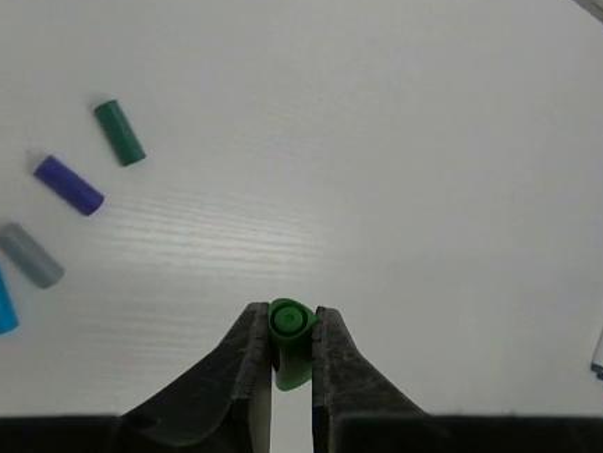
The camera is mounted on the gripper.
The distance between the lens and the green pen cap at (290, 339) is 12.3 cm.
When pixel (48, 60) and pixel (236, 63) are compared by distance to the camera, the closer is pixel (48, 60).
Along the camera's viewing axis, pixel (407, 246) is 38.3 cm out.
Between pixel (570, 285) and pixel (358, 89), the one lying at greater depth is pixel (570, 285).
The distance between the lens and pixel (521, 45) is 45.4 cm.
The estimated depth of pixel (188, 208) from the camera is 28.9 cm.
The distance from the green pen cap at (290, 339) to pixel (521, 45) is 41.8 cm.
